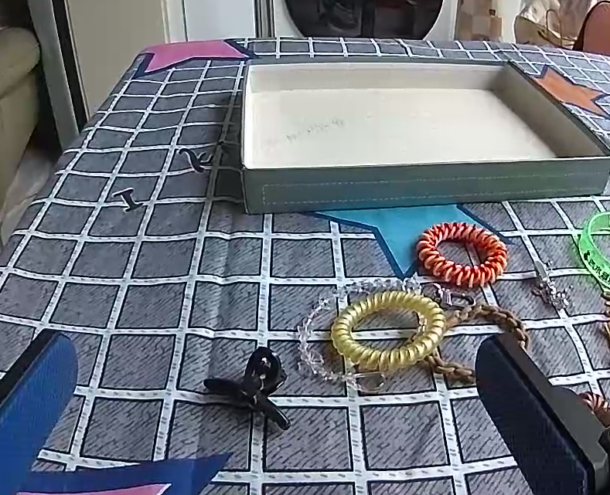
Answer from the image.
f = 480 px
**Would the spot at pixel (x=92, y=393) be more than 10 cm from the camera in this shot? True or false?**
true

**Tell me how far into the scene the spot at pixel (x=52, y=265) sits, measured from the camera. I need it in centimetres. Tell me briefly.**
The distance between the lens and the spot at pixel (x=52, y=265) is 27.8 cm.

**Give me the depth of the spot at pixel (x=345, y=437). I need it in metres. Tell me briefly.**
The spot at pixel (x=345, y=437) is at a depth of 0.198 m.

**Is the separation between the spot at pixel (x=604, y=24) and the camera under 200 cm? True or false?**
true

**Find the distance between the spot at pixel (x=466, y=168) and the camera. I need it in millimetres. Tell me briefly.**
The distance between the lens and the spot at pixel (x=466, y=168) is 304 mm.

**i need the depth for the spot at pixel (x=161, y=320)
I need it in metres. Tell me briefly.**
The range from the camera to the spot at pixel (x=161, y=320) is 0.249 m.

